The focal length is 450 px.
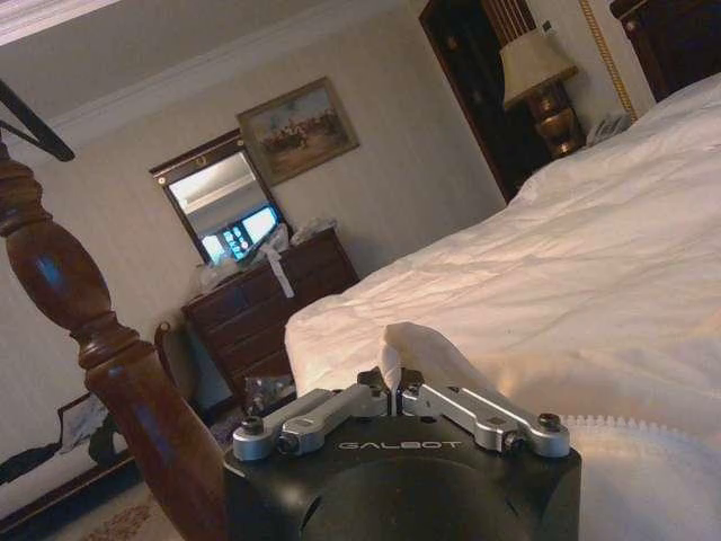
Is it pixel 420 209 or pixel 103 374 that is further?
pixel 420 209

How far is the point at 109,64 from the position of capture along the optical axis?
2.88 meters

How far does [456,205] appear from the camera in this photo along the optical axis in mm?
3861

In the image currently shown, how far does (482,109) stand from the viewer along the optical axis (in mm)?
3710

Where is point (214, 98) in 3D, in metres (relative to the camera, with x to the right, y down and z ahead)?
(-1.160, -1.383, 3.423)

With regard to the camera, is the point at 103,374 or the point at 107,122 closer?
the point at 103,374

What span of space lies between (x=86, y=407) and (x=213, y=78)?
2.61m

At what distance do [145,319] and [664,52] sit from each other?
3.58 metres

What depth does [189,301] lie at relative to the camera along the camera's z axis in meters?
3.09

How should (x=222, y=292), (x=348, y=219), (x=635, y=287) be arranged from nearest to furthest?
(x=635, y=287) → (x=222, y=292) → (x=348, y=219)

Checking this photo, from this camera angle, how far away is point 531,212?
1.37 metres

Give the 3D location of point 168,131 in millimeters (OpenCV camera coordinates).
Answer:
(-1491, -1109, 3359)

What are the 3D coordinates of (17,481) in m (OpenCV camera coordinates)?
(-2.082, 1.229, 2.642)

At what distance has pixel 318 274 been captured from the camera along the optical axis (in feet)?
10.30

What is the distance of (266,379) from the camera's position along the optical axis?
9.985 ft

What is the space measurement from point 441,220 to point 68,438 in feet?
10.79

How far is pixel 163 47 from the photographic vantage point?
9.878 ft

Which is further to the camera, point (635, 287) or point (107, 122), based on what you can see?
point (107, 122)

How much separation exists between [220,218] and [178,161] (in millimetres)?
515

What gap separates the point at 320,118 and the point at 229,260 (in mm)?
1392

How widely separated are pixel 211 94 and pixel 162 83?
35.6cm

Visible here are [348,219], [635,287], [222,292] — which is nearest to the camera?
[635,287]

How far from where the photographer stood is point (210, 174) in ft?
11.12
